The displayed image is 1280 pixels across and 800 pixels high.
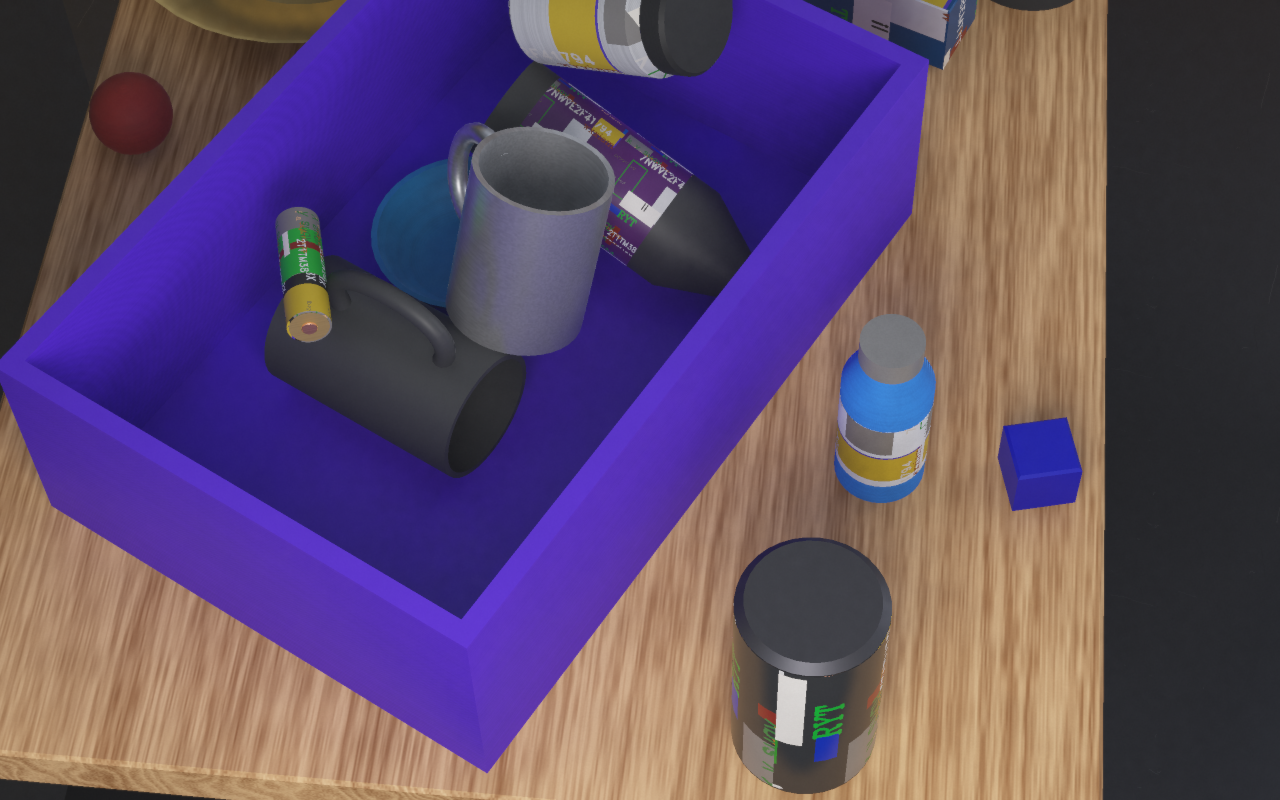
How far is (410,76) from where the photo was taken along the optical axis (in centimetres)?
131.1

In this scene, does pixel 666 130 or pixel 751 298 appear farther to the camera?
pixel 666 130

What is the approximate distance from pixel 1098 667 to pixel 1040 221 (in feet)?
0.851

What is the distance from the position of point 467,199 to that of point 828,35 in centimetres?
20.1

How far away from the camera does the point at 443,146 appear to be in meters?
1.336

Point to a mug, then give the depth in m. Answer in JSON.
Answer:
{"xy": [401, 371], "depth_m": 1.180}

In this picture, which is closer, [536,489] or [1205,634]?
[536,489]

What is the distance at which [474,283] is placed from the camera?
1.171 metres

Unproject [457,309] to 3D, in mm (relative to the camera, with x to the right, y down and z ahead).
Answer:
(-86, -43, 1189)

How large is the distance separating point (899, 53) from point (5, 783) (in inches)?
37.26

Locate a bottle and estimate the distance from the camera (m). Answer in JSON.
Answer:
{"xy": [885, 411], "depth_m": 1.148}

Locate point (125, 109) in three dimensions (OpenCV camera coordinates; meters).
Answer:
(-0.267, -0.151, 1.306)

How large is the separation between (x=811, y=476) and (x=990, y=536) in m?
0.091

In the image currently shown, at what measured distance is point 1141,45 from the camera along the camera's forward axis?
7.763ft

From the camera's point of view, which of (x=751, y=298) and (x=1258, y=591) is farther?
(x=1258, y=591)

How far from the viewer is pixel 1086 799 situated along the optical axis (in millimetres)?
1124

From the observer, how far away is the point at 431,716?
1.124 meters

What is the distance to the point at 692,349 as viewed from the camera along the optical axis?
1118mm

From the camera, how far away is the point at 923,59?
1.209 metres
